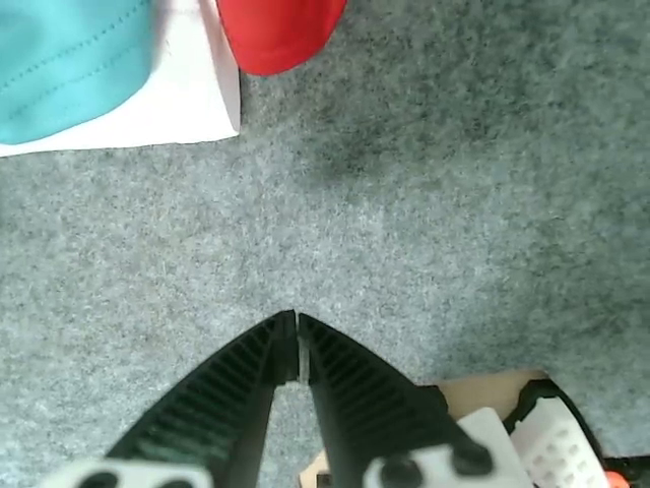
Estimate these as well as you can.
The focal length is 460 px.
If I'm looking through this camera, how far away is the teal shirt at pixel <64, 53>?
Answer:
4.4 inches.
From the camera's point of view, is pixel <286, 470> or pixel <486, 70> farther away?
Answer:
Pixel <286, 470>.
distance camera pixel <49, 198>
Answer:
6.6 inches.
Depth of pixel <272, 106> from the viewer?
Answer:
6.1 inches.
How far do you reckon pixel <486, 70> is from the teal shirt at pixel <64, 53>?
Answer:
4.9 inches.
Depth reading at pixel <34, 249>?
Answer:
6.9 inches.
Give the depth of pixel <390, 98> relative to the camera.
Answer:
6.1 inches.
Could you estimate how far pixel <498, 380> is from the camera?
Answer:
8.1 inches.
